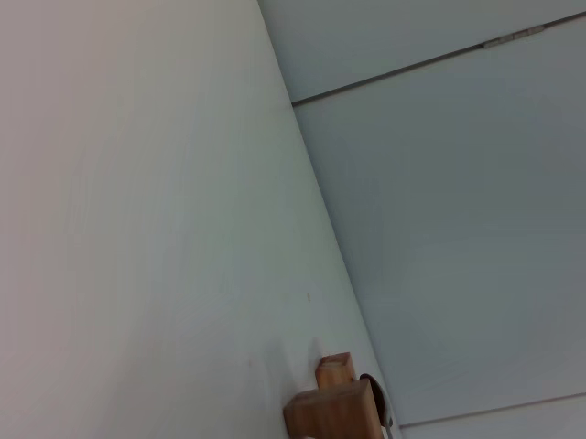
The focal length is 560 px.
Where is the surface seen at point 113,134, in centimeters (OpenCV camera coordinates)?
(-4.0, -2.0, 12.8)

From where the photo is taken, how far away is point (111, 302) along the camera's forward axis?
0.108 m

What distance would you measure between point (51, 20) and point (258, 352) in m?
0.121

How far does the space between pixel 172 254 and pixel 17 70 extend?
0.058 metres

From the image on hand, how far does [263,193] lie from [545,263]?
359 mm

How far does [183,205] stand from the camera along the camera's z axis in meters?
0.159

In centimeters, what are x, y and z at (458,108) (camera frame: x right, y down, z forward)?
(13.9, -9.2, 45.5)

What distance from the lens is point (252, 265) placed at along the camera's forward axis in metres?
0.212

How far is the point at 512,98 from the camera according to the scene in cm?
44.9

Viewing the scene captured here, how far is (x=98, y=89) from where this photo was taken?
12.7 centimetres

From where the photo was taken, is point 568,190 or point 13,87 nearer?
point 13,87

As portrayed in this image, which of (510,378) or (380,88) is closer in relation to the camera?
(380,88)

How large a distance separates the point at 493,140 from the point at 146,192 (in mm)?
393

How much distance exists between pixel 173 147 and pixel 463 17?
1.102 feet

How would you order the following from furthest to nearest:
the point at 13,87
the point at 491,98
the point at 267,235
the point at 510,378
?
1. the point at 510,378
2. the point at 491,98
3. the point at 267,235
4. the point at 13,87

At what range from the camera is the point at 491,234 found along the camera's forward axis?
506mm

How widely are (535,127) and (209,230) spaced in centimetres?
37.3

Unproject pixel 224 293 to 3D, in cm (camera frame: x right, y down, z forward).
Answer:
(-1.9, 2.2, 17.3)

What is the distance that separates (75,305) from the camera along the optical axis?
3.81 inches

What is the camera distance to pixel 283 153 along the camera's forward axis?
0.355m

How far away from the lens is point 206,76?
0.221 meters

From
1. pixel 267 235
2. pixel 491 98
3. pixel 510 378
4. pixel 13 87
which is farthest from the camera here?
pixel 510 378

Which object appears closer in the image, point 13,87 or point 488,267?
point 13,87
